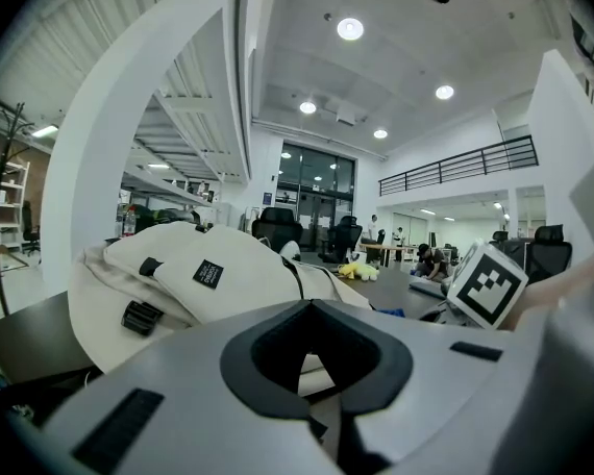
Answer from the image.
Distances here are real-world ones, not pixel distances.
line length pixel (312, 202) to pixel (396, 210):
3.92 metres
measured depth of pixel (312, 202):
6.20 metres
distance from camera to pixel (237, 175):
5.03 metres
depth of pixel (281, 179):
5.88 metres
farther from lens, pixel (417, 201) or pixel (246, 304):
pixel (417, 201)
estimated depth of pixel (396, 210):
6.26 metres
